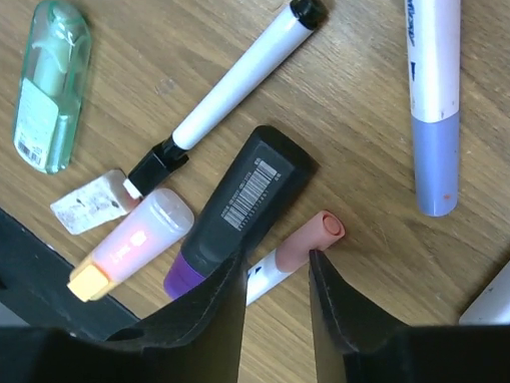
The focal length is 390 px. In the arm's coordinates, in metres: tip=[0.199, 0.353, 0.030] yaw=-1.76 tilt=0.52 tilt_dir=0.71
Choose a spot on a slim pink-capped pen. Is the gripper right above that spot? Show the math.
Slim pink-capped pen: pixel (317, 234)
Where the gripper would land: (286, 247)
Error right in the picture ≈ 0.013 m
Error up in the picture ≈ 0.011 m
Picture right, in the arm's axes = (cos(yaw), sin(yaw)) = (cos(-1.76), sin(-1.76)) = (-0.188, -0.982)
Picture up, in the arm's axes = (-sin(yaw), cos(yaw)) = (0.982, -0.188)
Move = error right · picture right + error up · picture up = 0.013 · (-0.188, -0.982) + 0.011 · (0.982, -0.188) = (0.008, -0.015) m
Target = tip + move = (0.199, 0.353) + (0.008, -0.015) = (0.207, 0.338) m
Distance to move = √(0.008² + (-0.015)²) = 0.017 m
Lined up (within 0.02 m)? 0.017 < 0.02, so yes
